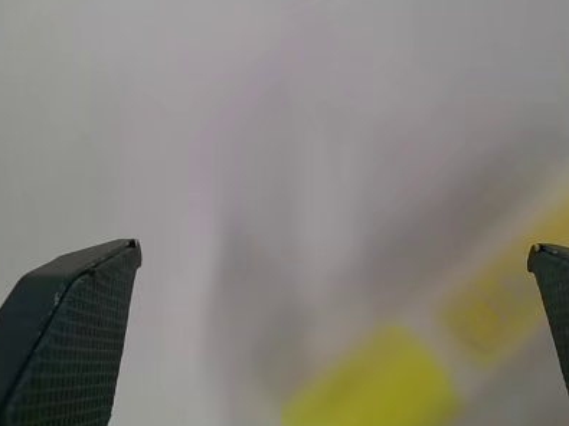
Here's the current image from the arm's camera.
> Please give distance of the yellow highlighter at <455, 349> from the surface at <296, 241>. Roughly is fine. Say it as you would aloud.
Two inches.
> Find the distance between the yellow highlighter at <455, 349> and the camera. Roughly is fine. Say it as you would aloud.
Five inches.
> How far are the surface at <64, 313> and the surface at <231, 272> from each other? Roughly is fine. Say it as you would aloud.
Three inches.
> how much behind the surface at <434, 419> is the surface at <365, 169>
Roughly is fine. Say it as you would aloud.
One inch.
> I'm trying to tell which is farther from the camera, the surface at <64, 313> or the surface at <225, 416>.
The surface at <225, 416>.
> Could you figure out which of the surface at <111, 264> and the surface at <231, 272> is farther away?
The surface at <231, 272>.
> The surface at <296, 241>: less than 14 inches from camera?
Yep.
